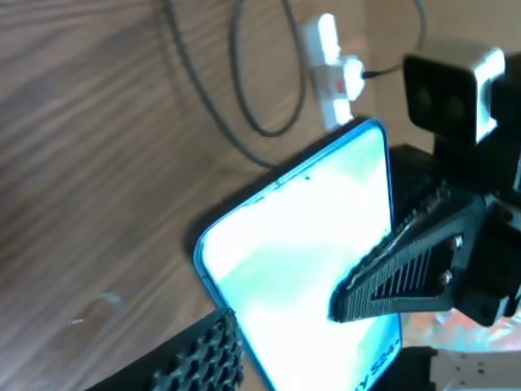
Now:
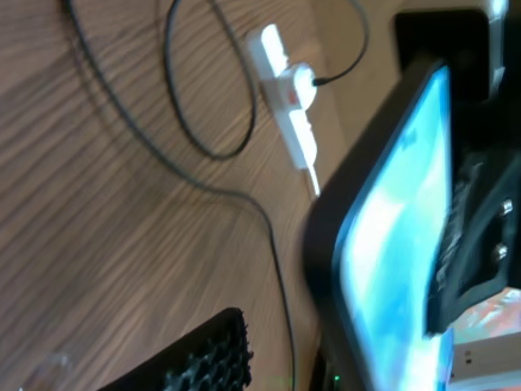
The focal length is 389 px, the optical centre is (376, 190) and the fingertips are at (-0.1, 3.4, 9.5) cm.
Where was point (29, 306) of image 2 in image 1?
[92, 244]
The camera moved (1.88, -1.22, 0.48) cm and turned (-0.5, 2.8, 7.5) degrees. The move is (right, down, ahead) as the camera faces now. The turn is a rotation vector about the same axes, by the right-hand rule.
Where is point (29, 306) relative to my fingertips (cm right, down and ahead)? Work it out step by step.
Same point in image 1: (92, 244)
Lens distortion: small
Without the rotation = (92, 244) rotated by (0.5, -2.8, -7.5) degrees = (72, 282)
Parallax in x = 72 - 29 = 43 px
Pixels from centre = 72 - 376 = -304 px
Depth = (focal length * move right - pixels from centre * move ahead) / parallax = (389 * 1.88 - (-304) * 0.48) / 43 = (731.32 - (-145.92)) / 43 = 877.24 / 43 = 20.4 cm
Right of the camera ≈ -18.5 cm
Down from the camera ≈ 6.2 cm
Offset = (right, down, depth) - fingertips = (-18.5, 6.2, 20.4) - (-0.1, 3.4, 9.5) = (-18.4, 2.8, 10.9) cm
Between the fingers? no
